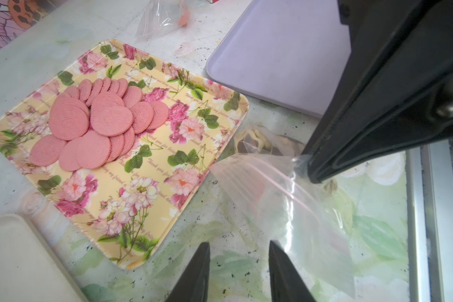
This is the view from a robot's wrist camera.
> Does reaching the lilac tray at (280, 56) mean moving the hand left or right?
right
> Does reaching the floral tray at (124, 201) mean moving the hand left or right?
left
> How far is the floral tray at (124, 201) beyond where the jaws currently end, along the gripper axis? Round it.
approximately 9 cm
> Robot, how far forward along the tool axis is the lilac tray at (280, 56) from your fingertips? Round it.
approximately 25 cm
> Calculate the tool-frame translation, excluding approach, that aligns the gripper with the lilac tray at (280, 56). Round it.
right: 6 cm and up: 9 cm
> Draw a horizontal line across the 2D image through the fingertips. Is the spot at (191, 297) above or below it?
below
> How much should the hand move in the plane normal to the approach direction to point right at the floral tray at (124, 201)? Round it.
left: 13 cm and down: 5 cm
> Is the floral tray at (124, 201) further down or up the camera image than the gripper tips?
up
